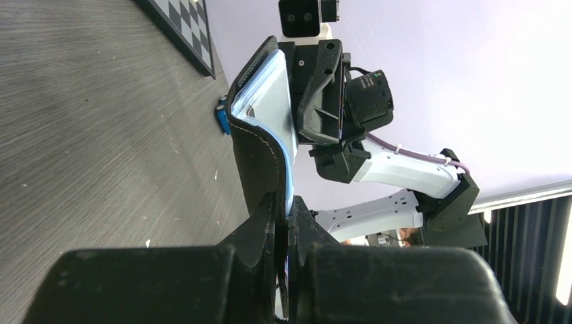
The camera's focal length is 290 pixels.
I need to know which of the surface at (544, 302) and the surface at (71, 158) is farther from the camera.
the surface at (544, 302)

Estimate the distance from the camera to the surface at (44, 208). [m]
about 0.204 meters

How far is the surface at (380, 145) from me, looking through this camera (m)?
about 0.445 meters

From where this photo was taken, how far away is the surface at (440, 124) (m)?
about 0.806 meters

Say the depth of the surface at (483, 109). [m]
about 0.785 meters

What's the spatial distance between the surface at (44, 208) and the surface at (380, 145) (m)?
about 0.401 meters

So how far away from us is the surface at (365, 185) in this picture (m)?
about 0.898 meters

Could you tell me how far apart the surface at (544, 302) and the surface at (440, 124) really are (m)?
about 2.332 meters

